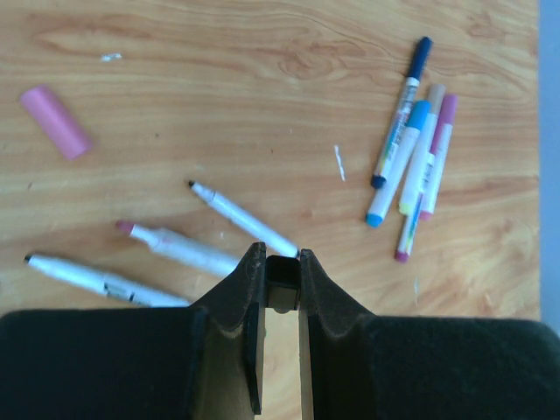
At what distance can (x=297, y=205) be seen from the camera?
23.0 cm

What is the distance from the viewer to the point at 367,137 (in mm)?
267

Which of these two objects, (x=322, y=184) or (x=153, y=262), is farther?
(x=322, y=184)

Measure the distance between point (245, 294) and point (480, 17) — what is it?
41.4 centimetres

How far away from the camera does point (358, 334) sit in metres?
0.038

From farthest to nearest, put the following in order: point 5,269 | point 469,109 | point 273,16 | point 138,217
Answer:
point 469,109 → point 273,16 → point 138,217 → point 5,269

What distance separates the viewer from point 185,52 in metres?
0.182

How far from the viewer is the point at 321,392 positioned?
63 mm

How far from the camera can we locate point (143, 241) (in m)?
0.174

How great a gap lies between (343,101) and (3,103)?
0.197 m

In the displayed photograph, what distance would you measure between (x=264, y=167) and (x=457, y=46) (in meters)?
0.259

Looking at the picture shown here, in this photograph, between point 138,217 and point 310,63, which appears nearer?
point 138,217

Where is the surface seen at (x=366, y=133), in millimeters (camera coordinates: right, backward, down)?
(63, -265, -62)

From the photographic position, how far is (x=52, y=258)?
148 mm

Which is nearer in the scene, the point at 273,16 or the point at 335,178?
the point at 273,16

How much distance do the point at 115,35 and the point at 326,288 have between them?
156mm

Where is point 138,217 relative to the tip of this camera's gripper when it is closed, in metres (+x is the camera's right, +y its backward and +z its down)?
(-0.074, -0.023, -0.016)

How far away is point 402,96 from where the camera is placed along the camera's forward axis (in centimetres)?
28.2

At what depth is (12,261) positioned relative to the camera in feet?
0.472

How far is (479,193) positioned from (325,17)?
25.6cm

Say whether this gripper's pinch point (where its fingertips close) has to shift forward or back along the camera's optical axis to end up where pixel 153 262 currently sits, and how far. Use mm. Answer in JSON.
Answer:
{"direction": "forward", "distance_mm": 28}

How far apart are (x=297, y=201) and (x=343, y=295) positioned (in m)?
0.140

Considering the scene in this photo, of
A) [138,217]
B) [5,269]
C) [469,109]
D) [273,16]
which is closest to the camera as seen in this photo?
[5,269]

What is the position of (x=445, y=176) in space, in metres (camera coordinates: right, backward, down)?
(0.157, -0.332, -0.036)

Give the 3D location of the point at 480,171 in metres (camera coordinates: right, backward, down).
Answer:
(0.215, -0.373, -0.046)

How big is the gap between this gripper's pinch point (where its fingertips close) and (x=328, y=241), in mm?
103

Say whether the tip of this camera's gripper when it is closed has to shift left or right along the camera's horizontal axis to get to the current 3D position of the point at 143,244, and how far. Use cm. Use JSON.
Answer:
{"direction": "left", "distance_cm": 7.2}
